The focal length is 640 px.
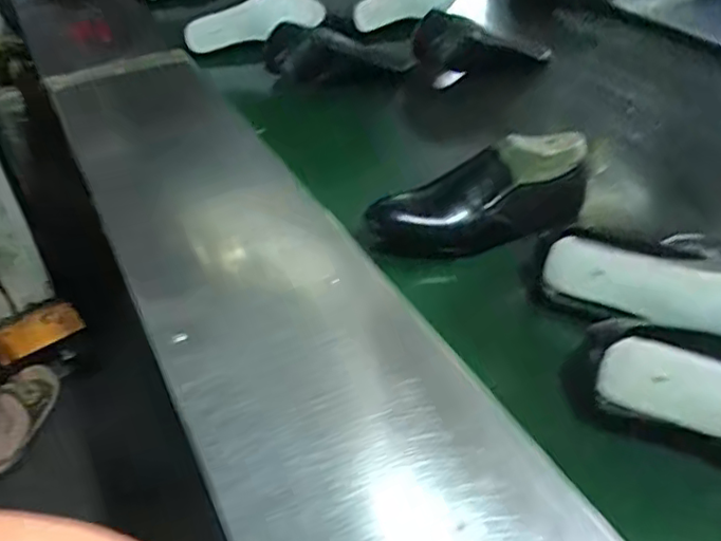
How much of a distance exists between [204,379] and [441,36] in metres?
0.808

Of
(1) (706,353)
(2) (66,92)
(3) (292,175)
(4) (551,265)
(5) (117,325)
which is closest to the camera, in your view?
(1) (706,353)

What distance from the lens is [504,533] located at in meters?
0.425

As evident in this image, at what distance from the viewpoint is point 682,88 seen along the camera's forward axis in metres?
1.611

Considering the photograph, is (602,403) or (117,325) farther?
(117,325)

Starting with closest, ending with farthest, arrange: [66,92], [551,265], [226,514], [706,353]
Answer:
[226,514] → [706,353] → [551,265] → [66,92]

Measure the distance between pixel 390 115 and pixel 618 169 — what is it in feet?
3.233

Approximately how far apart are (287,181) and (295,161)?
44 mm

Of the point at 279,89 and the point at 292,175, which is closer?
the point at 279,89

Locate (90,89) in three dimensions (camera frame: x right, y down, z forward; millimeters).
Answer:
(-388, -260, 919)

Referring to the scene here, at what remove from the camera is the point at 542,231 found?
710 millimetres

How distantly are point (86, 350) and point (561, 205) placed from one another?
1156mm

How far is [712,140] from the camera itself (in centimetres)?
186.9

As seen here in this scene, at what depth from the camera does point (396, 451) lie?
0.468 metres

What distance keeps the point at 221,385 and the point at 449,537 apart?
220mm

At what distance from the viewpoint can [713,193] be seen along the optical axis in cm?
195.1

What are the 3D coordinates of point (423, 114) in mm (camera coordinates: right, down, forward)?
(123, -304, 1249)

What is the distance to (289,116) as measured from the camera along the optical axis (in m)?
1.162

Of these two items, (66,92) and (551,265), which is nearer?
(551,265)

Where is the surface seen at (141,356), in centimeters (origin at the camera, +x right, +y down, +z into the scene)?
(-50.9, 20.0, 148.5)

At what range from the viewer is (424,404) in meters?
0.504

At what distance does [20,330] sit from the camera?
1350 mm

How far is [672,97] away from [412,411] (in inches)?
58.99
